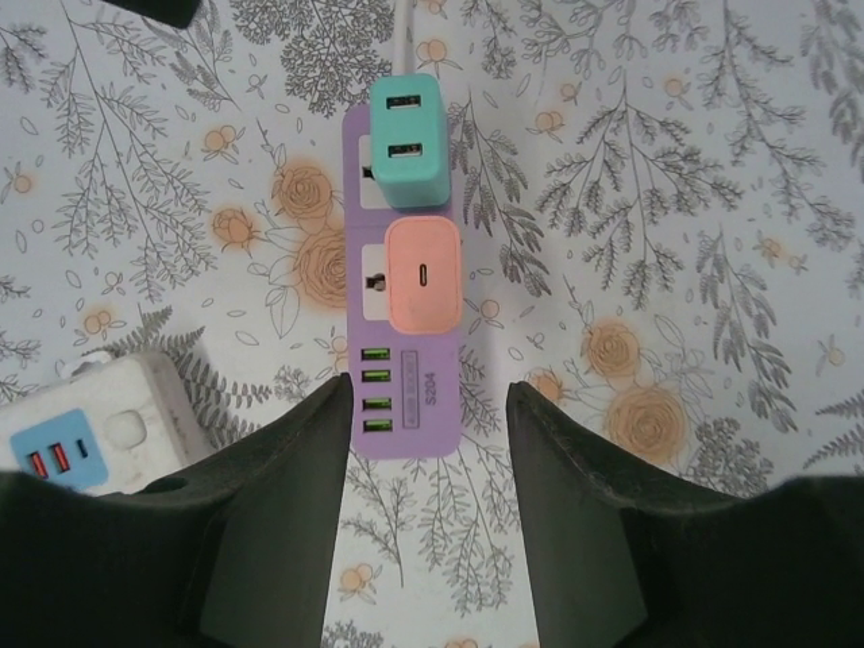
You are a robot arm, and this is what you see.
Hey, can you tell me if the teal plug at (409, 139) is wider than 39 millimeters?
no
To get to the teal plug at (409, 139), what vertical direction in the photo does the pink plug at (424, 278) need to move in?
up
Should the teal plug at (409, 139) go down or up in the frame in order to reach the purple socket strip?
down
